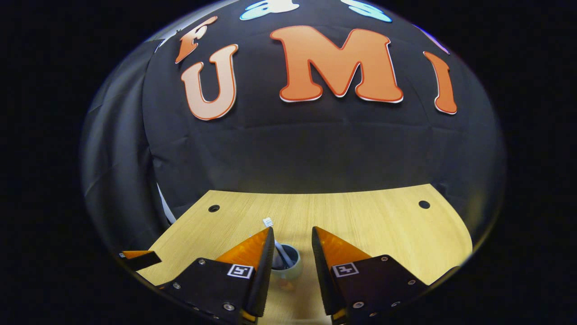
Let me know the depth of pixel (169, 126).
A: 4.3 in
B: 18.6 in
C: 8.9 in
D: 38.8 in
B
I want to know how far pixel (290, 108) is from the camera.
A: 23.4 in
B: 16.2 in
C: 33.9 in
B
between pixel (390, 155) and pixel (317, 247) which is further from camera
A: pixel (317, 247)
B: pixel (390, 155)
B
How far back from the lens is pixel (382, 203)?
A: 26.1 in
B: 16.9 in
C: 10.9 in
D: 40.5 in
B
